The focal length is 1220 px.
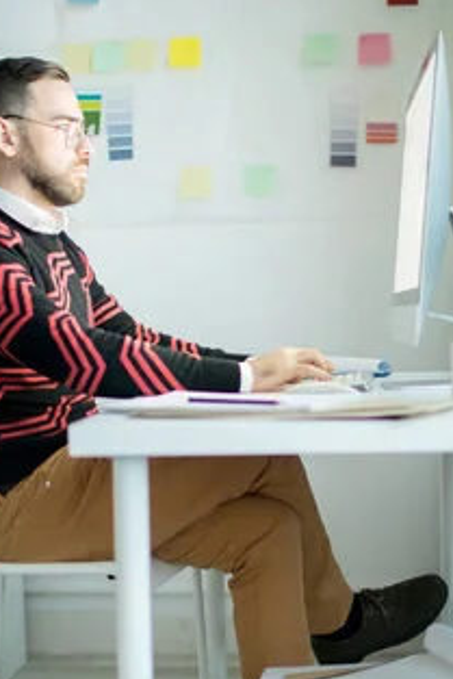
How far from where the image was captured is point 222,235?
2.96 metres

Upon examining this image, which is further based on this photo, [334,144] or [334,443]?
[334,144]

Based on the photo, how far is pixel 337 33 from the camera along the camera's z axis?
292 cm

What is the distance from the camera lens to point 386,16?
291cm

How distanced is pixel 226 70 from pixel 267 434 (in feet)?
6.00

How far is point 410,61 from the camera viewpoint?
2.90 metres

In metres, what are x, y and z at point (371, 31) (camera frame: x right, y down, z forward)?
(0.34, -0.72, 2.91)

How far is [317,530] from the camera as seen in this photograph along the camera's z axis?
2.05 m

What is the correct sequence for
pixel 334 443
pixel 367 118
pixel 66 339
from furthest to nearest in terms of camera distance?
pixel 367 118
pixel 66 339
pixel 334 443

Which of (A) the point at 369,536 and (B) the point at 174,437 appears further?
(A) the point at 369,536

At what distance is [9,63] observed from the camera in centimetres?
230

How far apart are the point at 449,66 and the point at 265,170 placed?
490 mm

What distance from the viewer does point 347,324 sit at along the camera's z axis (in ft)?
9.64

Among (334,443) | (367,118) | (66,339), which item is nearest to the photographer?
(334,443)

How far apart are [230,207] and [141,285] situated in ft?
0.94

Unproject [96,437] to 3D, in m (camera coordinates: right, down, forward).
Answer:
(-0.14, 0.10, 1.30)

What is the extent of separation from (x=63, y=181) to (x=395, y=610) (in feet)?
3.20

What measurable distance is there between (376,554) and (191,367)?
1314mm

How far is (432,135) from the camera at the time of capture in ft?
5.17

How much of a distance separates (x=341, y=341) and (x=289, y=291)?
0.57ft

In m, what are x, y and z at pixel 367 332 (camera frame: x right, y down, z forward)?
(0.34, -0.02, 2.94)

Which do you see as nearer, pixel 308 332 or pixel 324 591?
pixel 324 591

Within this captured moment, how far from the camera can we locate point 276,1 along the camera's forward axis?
294 cm
